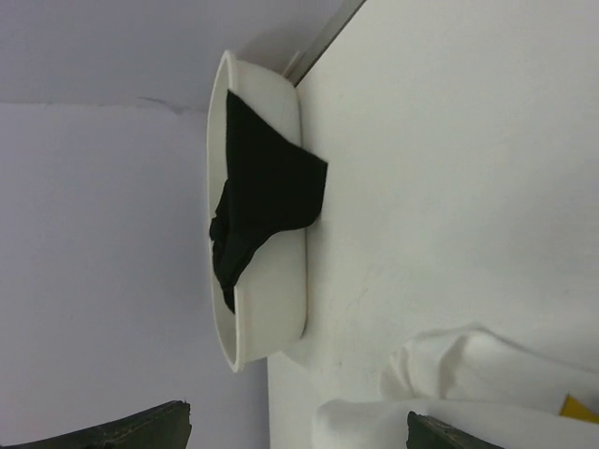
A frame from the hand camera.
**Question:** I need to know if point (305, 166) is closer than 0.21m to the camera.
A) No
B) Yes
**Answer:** A)

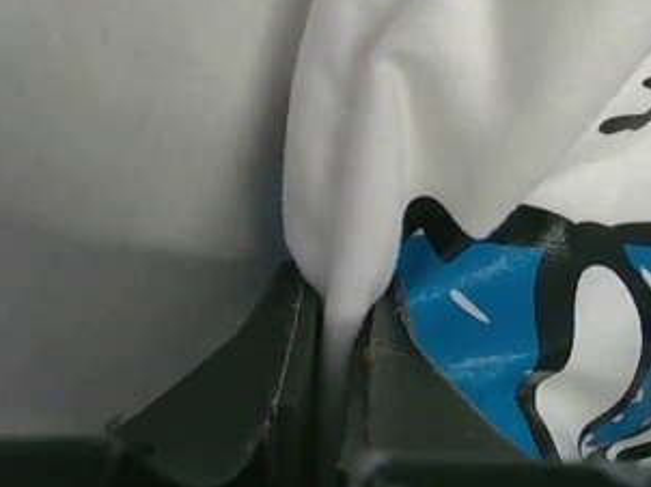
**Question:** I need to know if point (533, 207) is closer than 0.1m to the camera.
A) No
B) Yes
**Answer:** A)

